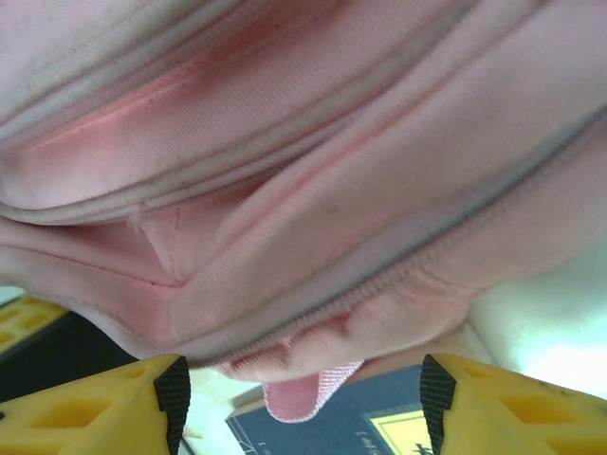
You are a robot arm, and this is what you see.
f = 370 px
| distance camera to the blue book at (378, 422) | 13.4 cm |
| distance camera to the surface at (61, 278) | 11.7 cm |
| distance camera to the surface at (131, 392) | 7.0 cm |
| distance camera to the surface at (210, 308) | 9.9 cm |
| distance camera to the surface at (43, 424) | 6.4 cm |
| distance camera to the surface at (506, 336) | 11.3 cm |
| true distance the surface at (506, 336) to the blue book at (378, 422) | 5.5 cm |
